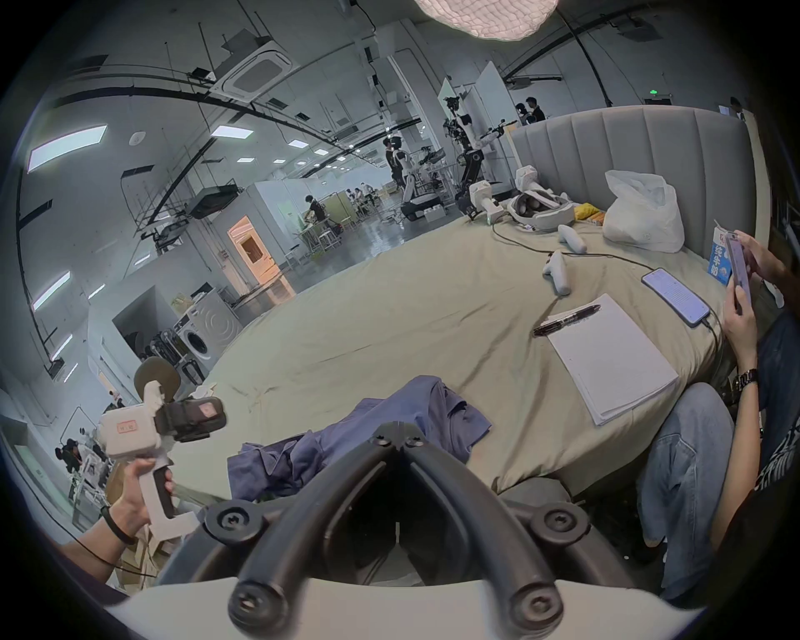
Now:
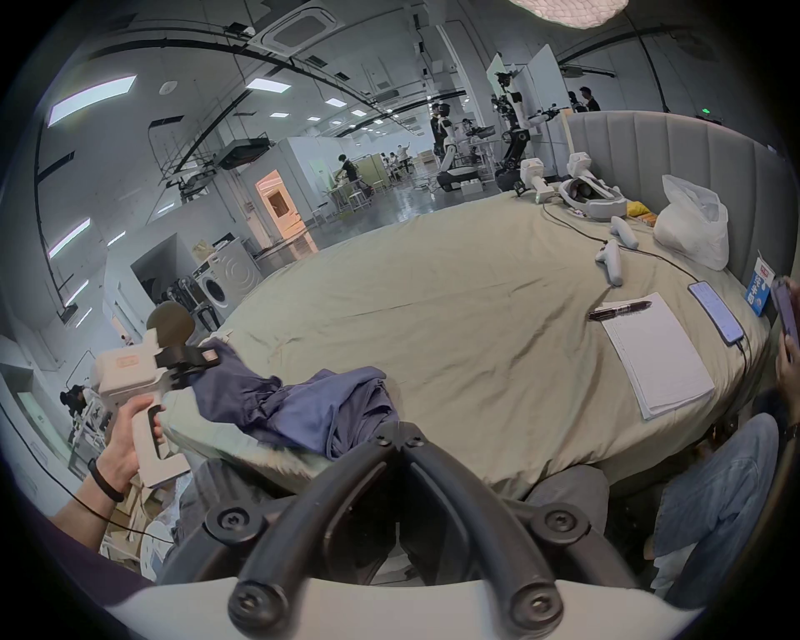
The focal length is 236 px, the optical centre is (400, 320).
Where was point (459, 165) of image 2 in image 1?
[421, 193]
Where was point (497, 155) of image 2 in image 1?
[456, 178]
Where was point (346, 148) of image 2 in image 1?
[313, 188]
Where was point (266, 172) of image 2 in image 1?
[236, 218]
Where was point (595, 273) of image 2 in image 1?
[542, 287]
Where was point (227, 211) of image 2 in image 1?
[202, 261]
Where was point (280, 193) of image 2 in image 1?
[252, 239]
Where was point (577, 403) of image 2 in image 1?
[522, 420]
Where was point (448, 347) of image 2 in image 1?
[402, 383]
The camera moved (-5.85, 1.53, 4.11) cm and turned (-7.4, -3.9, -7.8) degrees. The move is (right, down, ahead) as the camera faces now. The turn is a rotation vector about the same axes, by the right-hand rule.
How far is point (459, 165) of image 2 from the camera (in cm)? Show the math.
Match in image 1: (421, 193)
Lens distortion: too large to triangulate
Depth by eye ≈ 350.4 cm
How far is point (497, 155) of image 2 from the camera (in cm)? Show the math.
Match in image 1: (456, 178)
Lens distortion: too large to triangulate
Depth by eye ≈ 330.3 cm
